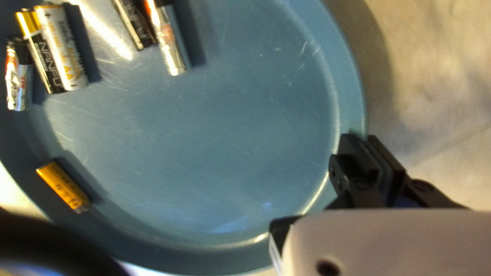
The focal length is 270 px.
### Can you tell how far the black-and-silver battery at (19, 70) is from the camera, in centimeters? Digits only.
17.0

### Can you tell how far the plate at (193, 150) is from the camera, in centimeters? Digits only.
18.8

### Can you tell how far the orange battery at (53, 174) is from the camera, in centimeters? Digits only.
20.4

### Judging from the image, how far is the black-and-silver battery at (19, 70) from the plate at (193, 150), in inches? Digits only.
4.7

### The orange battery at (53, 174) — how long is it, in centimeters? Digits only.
4.6

